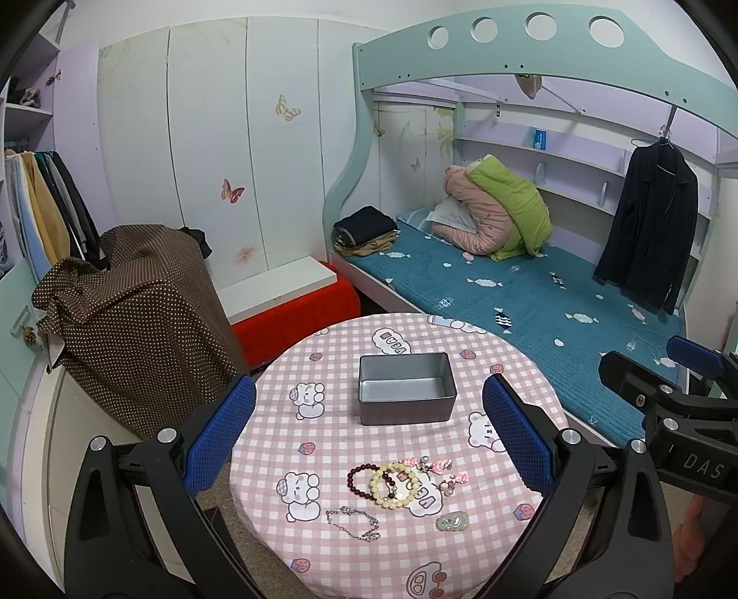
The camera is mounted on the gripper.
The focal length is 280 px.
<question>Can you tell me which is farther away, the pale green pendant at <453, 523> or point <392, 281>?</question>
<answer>Probably point <392, 281>.</answer>
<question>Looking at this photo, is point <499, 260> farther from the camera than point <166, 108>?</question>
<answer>Yes</answer>
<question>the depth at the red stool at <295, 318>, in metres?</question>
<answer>Looks like 1.34 m.</answer>
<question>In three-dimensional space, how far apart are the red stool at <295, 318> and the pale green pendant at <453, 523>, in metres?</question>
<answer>Around 1.19 m, point to point.</answer>
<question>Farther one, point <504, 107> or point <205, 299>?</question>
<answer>It would be point <504, 107>.</answer>
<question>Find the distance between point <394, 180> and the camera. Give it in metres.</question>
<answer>That's 1.75 m.</answer>
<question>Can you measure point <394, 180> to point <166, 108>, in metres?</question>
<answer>I'd say 1.44 m.</answer>
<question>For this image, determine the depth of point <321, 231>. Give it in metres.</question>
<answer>Estimated at 1.63 m.</answer>
